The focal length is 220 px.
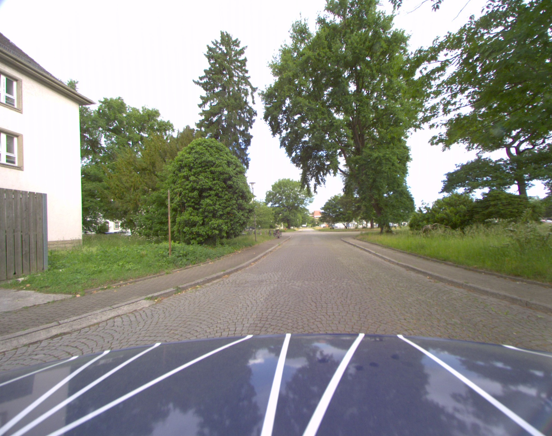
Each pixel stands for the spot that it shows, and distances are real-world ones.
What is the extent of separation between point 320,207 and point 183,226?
6138 cm

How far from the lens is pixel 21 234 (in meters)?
6.54

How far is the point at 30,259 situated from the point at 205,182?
714cm

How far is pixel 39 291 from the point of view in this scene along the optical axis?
5766 mm

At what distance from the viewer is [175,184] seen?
13.4 metres

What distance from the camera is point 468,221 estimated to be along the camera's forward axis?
16.9 m

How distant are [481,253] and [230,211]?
1149cm

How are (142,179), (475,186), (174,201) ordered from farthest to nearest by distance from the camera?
1. (142,179)
2. (475,186)
3. (174,201)

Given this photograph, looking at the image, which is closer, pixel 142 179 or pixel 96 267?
pixel 96 267

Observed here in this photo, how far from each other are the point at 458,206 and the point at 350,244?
28.2ft

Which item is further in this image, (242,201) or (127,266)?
(242,201)

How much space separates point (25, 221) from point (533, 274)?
13929 millimetres

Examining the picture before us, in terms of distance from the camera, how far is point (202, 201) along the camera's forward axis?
41.9ft

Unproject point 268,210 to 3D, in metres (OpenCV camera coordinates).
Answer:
(-1.89, -1.91, 57.56)

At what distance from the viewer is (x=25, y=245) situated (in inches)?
260

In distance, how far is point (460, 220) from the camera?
49.9 ft

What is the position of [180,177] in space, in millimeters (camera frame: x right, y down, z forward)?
(-5164, -2195, 12337)

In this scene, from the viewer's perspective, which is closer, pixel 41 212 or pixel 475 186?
pixel 41 212

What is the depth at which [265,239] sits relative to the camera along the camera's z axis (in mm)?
24528

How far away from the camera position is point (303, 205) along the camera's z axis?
73803 mm

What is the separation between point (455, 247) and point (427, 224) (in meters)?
9.02

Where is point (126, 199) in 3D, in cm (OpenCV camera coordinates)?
(-1281, -157, 1969)

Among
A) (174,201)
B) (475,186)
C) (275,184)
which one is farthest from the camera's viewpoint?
(275,184)
